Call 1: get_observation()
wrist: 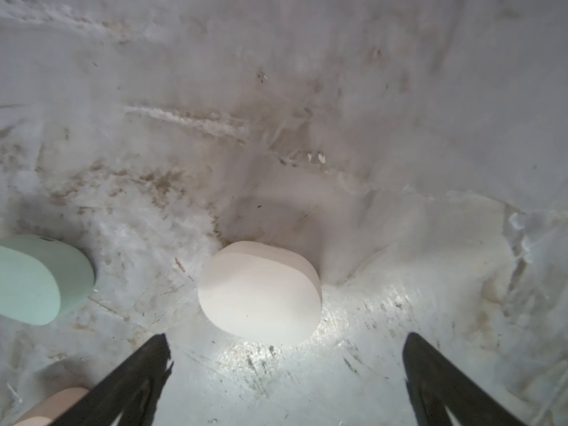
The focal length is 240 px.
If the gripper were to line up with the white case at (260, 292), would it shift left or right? left
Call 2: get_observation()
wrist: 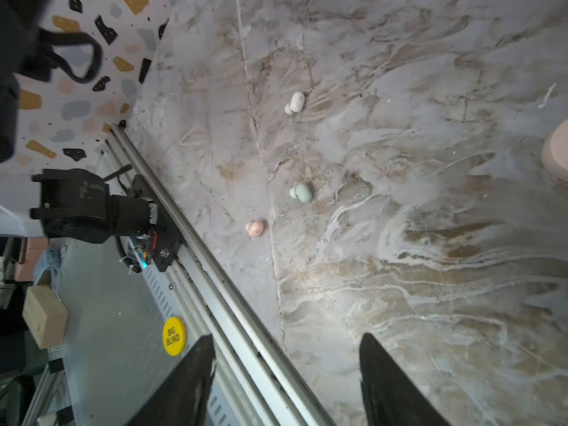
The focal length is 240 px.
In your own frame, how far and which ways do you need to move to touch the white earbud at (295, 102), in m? 0.014 metres right, then 0.068 metres up, then 0.242 metres forward
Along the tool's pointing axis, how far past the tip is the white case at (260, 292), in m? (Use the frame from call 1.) 0.019 metres
